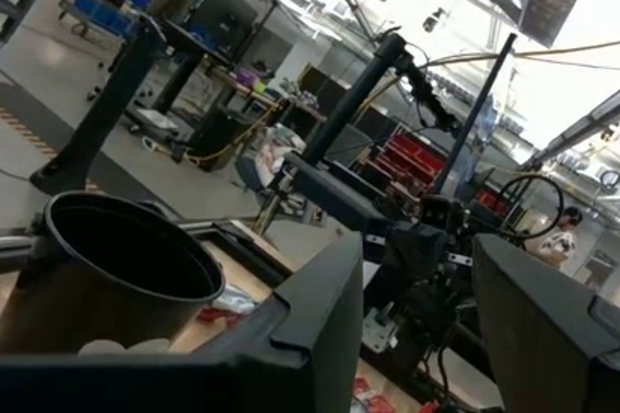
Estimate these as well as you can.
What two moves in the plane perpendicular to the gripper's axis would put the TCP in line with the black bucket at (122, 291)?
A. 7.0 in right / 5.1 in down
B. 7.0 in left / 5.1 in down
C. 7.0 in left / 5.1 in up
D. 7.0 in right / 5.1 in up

B

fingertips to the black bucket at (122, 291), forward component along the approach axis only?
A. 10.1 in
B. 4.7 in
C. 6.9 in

C

